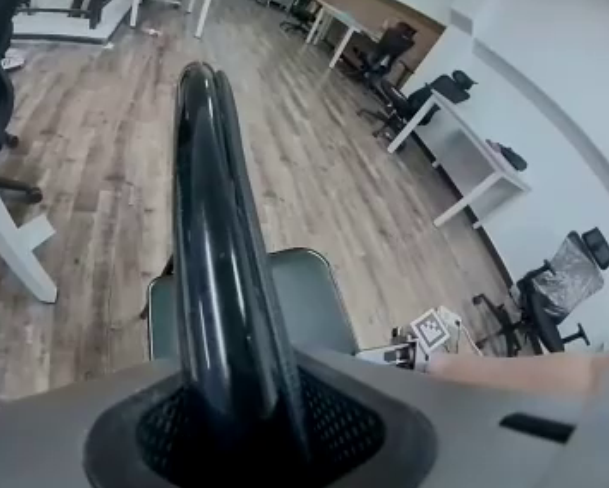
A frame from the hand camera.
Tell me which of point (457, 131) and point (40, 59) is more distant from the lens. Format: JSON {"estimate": "point (457, 131)"}
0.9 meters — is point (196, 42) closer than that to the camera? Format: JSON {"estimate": false}
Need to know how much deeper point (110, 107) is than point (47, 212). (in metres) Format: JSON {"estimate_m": 0.41}
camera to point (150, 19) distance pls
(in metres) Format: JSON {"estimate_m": 1.95}
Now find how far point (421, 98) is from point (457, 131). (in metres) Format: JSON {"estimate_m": 0.66}
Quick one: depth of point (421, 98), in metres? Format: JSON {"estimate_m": 2.63}
